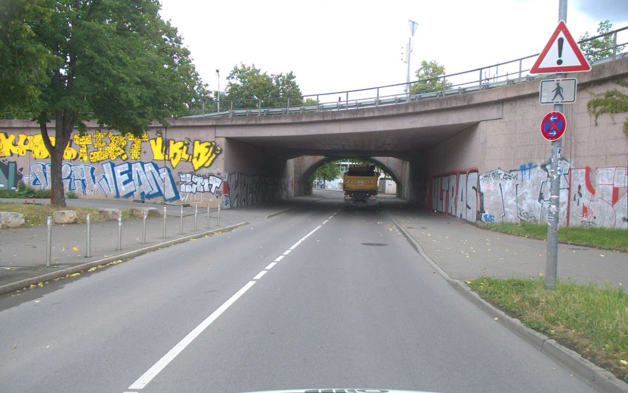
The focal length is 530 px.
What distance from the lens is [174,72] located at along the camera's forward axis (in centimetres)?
2382

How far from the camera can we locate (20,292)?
807 centimetres

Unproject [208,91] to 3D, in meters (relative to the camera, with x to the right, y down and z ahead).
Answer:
(-13.80, -12.11, 66.11)

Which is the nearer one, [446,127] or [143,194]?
[446,127]

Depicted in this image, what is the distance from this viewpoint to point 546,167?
20.6m

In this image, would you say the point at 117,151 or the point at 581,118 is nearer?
the point at 581,118

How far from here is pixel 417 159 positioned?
5174 centimetres

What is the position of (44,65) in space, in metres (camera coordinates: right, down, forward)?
(-7.70, -3.40, 14.82)

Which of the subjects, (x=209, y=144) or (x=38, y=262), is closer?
(x=38, y=262)

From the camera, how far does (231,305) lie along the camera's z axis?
731 cm

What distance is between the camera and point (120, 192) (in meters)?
36.0

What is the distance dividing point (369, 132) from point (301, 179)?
4377 centimetres

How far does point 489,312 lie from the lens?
7205 millimetres

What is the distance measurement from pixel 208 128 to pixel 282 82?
29572mm

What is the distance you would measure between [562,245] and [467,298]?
8.05m

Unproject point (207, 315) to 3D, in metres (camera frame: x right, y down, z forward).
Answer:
(-1.44, 1.49, 6.77)

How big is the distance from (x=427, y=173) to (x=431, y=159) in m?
2.15

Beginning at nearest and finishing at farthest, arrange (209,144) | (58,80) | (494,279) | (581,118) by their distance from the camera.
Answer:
(494,279), (581,118), (58,80), (209,144)

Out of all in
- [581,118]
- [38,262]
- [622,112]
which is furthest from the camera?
[581,118]

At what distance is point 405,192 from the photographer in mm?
68255

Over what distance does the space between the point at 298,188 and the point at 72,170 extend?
37.3 m

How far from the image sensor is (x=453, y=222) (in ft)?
82.4

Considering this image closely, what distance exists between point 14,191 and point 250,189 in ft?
54.7
